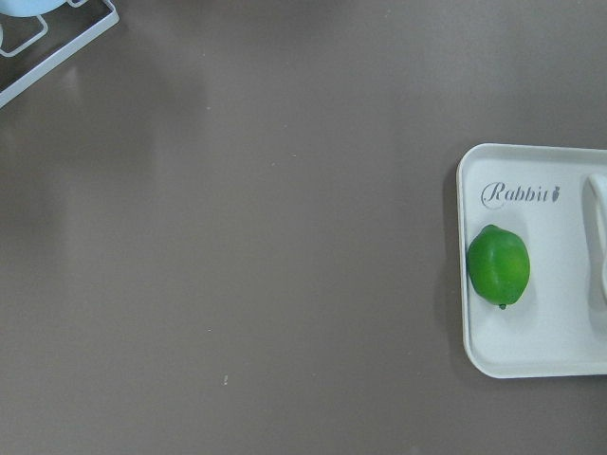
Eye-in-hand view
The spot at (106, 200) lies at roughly 0.38 m from the camera.
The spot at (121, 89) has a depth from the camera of 0.39 m.
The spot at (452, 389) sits 0.40 m from the camera.
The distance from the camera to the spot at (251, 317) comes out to 0.38 m.
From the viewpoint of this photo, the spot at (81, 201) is 0.38 m away.
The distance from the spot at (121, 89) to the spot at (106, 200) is 0.10 m.
